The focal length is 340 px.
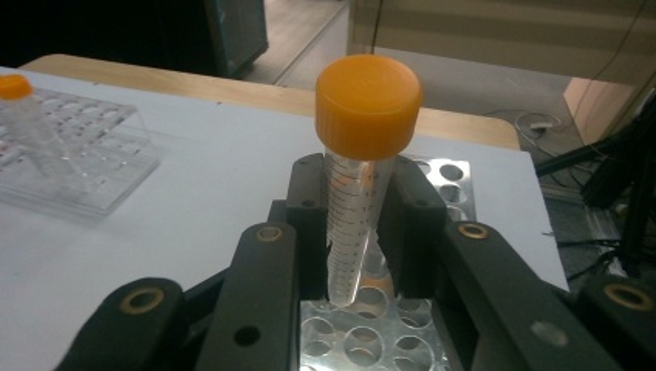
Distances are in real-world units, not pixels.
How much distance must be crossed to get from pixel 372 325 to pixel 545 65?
150.1cm

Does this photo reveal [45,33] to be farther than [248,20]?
No

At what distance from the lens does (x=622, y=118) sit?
4.421 ft

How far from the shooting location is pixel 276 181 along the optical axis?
35.0 centimetres

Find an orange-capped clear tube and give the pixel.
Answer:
(361, 166)

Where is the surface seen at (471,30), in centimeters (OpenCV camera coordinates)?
(56.4, -61.3, 130.6)

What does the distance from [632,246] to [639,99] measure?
0.62m

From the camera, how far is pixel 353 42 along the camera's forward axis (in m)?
1.51

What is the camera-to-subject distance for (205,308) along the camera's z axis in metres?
0.07

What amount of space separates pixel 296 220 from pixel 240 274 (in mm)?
20

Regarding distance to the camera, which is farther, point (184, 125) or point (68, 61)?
point (68, 61)

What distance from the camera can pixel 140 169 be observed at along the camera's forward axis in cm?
34.1

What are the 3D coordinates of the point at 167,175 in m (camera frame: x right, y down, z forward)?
(-0.168, -0.012, 0.353)

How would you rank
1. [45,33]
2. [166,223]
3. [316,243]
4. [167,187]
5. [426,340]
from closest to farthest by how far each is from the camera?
[316,243]
[426,340]
[166,223]
[167,187]
[45,33]

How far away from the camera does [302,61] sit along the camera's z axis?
215.4cm

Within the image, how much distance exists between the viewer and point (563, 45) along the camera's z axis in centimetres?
123.3

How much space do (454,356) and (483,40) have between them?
150.8 centimetres

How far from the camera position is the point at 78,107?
0.31m
